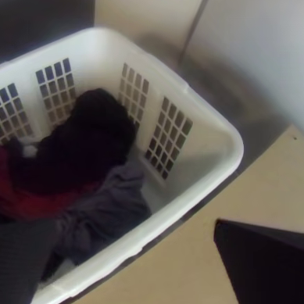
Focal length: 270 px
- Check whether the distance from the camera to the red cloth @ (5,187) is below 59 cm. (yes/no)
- Yes
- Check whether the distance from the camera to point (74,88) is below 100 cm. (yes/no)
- Yes
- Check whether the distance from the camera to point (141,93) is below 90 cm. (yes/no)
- Yes
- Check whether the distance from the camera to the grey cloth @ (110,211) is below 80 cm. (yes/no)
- Yes
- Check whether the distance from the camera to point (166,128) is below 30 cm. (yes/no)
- No
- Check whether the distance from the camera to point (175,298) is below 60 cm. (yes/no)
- Yes
